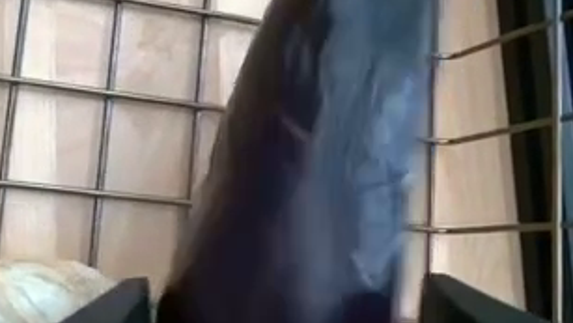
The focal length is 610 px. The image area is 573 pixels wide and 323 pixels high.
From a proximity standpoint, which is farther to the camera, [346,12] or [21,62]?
[21,62]

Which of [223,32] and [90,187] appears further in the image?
[223,32]

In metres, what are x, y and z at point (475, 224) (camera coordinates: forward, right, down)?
(0.205, 0.061, 0.021)

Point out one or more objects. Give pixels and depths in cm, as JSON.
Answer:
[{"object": "dark eggplant", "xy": [307, 230], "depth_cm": 9.0}]

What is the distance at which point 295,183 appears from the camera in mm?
91

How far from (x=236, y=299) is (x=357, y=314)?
1.8 centimetres

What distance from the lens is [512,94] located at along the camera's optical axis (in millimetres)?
221

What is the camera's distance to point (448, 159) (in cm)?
20.7

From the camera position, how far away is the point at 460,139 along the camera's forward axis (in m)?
0.21

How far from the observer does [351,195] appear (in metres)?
0.09

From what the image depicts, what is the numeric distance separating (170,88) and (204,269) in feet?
0.32

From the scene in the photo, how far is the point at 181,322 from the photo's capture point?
9.4 centimetres

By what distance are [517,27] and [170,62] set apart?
0.12 meters

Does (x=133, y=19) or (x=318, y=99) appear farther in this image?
(x=133, y=19)

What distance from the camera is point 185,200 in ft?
0.57

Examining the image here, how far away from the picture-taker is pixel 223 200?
3.80 inches

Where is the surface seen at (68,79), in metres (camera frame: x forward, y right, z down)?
(0.171, -0.063, -0.024)

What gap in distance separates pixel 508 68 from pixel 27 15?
0.16m
